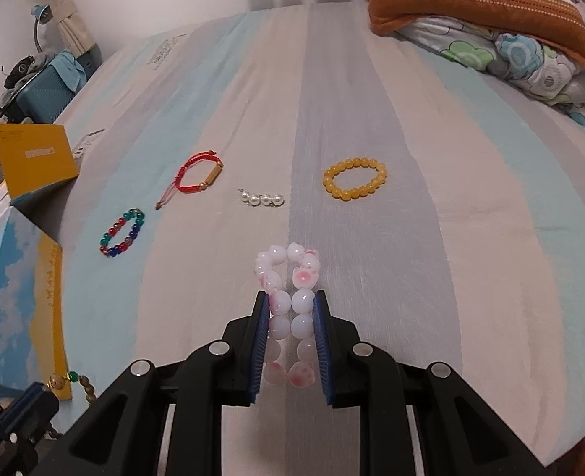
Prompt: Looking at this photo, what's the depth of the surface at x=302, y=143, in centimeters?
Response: 31 cm from the camera.

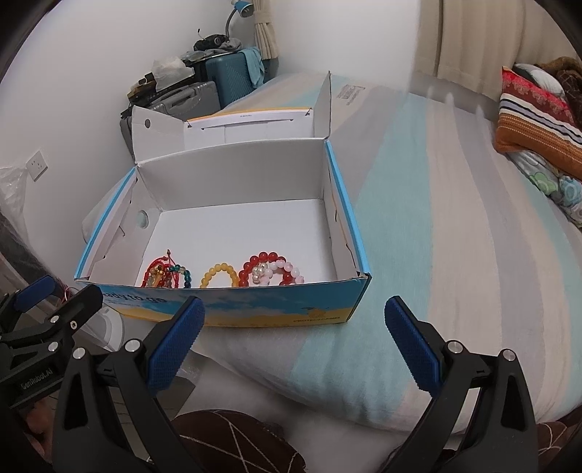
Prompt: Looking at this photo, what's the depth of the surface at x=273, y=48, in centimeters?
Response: 95 cm from the camera.

